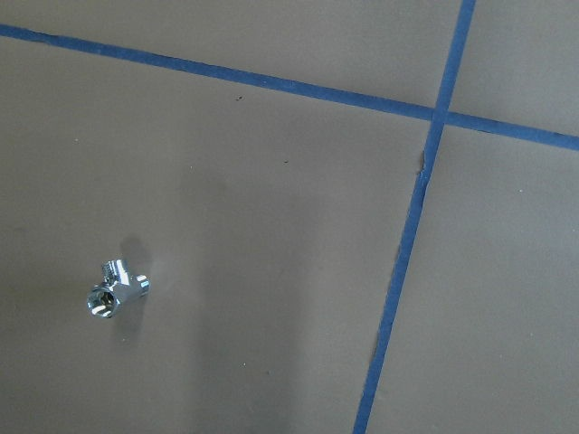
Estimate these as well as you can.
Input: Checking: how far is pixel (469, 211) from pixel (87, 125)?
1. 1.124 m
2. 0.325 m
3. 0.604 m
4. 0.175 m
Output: 2.
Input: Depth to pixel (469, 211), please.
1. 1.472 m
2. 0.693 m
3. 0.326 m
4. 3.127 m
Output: 3.
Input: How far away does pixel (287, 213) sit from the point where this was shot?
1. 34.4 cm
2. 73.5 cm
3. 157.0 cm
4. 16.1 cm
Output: 1.
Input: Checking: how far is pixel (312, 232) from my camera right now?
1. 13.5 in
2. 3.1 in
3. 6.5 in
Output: 1.
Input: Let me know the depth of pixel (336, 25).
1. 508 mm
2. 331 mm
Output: 2.
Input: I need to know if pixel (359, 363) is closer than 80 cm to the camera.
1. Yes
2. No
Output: 1.
